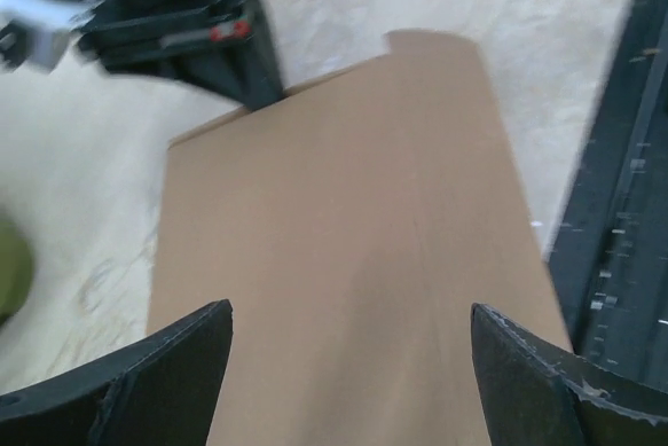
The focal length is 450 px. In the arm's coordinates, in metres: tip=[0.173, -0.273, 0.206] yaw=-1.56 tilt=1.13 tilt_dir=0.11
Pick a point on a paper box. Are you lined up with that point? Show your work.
Paper box: pixel (344, 280)
Going straight down, the gripper lands at: (392, 331)
Gap right in the picture ≈ -0.029 m
Gap up in the picture ≈ 0.030 m
Picture right, in the arm's axes = (cos(yaw), sin(yaw)) = (cos(-1.56), sin(-1.56)) = (0.011, -1.000)
Picture up, in the arm's axes = (-sin(yaw), cos(yaw)) = (1.000, 0.011)
Move = gap right × picture right + gap up × picture up = -0.029 × (0.011, -1.000) + 0.030 × (1.000, 0.011) = (0.030, 0.029) m
Target = tip + move = (0.173, -0.273) + (0.030, 0.029) = (0.203, -0.244) m
Distance to move = √(0.030² + 0.029²) = 0.042 m
Lined up (within 0.02 m)? 0.042 ≥ 0.02, so no
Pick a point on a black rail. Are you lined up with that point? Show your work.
Black rail: pixel (653, 188)
Going straight down, the gripper lands at: (392, 331)
Gap right in the picture ≈ 0.182 m
Gap up in the picture ≈ 0.108 m
Picture right, in the arm's axes = (cos(yaw), sin(yaw)) = (cos(-1.56), sin(-1.56)) = (0.011, -1.000)
Picture up, in the arm's axes = (-sin(yaw), cos(yaw)) = (1.000, 0.011)
Move = gap right × picture right + gap up × picture up = 0.182 × (0.011, -1.000) + 0.108 × (1.000, 0.011) = (0.110, -0.181) m
Target = tip + move = (0.173, -0.273) + (0.110, -0.181) = (0.283, -0.454) m
Distance to move = √(0.110² + (-0.181)²) = 0.212 m
Lined up (within 0.02 m)? 0.212 ≥ 0.02, so no
